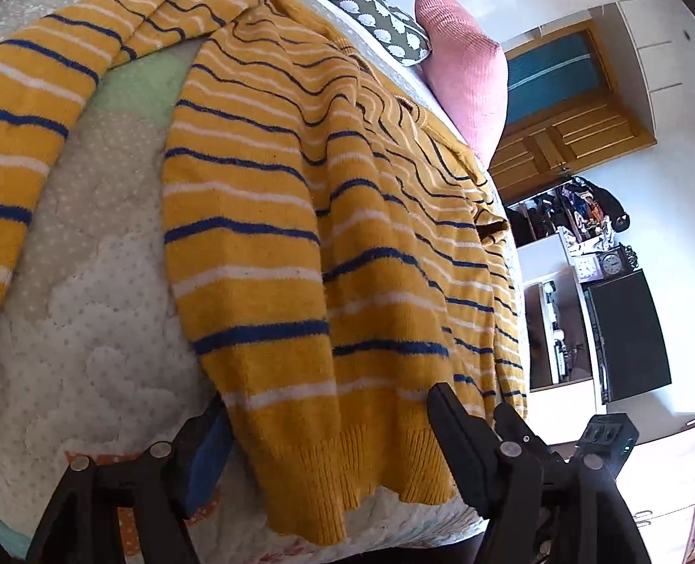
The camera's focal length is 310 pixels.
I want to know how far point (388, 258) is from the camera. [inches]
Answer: 5.0 in
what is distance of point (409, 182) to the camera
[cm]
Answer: 25.3 cm
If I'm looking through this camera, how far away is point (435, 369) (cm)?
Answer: 11.7 cm
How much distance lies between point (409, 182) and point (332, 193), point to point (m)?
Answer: 0.134 m
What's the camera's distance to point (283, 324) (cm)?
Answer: 10.0 cm
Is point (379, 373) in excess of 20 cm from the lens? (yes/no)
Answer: No
